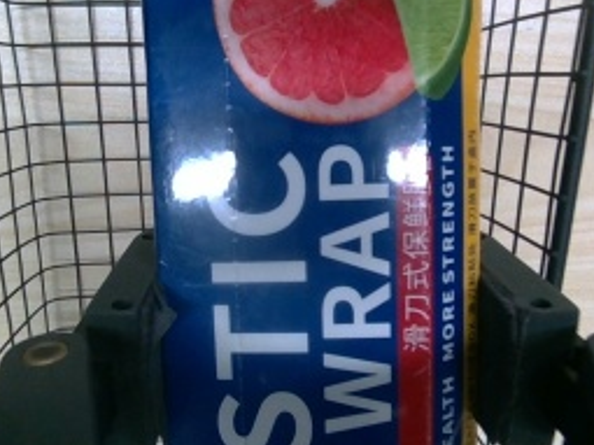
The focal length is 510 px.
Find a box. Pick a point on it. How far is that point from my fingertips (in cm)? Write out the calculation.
Where the fingertips would meet: pixel (304, 262), depth ≈ 11.4 cm
Box: pixel (313, 59), depth ≈ 7.0 cm
Ahead = object depth - fingertip depth = 7.0 - 11.4 = -4.4 cm
Right of the fingertips ≈ -0.2 cm
Down from the fingertips ≈ -3.1 cm
Total distance = sqrt(ahead^2 + right^2 + down^2) = sqrt((-4.4)^2 + (-0.2)^2 + (-3.1)^2) = 5.4 cm
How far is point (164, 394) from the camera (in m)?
0.08
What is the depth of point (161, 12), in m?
0.07
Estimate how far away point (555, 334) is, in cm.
7.0
